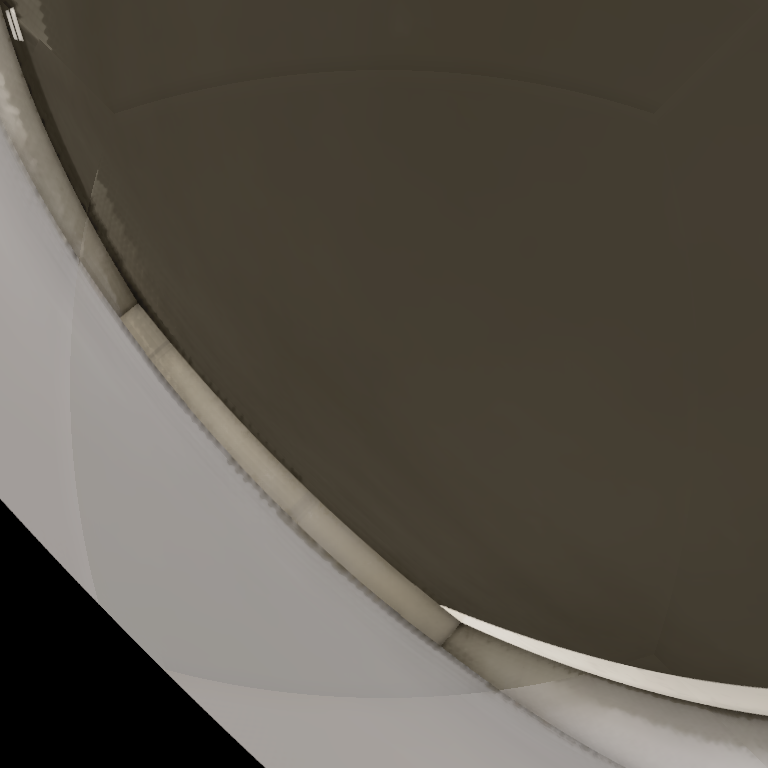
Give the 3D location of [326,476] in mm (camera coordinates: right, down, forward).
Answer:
(-101, 162, 683)

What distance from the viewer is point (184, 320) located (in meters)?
0.671

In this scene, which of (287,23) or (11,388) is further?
(287,23)

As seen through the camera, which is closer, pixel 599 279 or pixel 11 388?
pixel 11 388

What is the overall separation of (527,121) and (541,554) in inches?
10.32

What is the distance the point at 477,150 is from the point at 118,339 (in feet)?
0.690

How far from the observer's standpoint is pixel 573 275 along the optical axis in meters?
0.098

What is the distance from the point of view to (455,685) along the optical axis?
0.368 feet

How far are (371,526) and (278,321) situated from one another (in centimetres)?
56.6

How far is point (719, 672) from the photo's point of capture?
6.64 inches

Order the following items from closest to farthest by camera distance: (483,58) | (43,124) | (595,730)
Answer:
(483,58)
(595,730)
(43,124)

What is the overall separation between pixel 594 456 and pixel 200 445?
17.8 centimetres

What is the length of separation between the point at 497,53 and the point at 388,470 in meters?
0.336

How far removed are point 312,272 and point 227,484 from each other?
117 millimetres

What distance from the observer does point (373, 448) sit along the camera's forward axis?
13.67 inches

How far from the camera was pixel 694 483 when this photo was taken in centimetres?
10.8

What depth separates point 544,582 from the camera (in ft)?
0.938

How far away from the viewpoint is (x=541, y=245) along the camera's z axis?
0.099 meters

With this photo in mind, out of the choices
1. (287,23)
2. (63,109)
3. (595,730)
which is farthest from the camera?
(63,109)

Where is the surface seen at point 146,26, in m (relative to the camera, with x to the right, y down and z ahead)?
(-0.130, -0.196, 0.128)

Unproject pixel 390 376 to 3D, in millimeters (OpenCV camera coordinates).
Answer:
(4, -4, 223)

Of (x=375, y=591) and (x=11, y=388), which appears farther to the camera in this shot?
(x=375, y=591)

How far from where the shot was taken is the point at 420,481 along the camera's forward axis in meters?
0.319
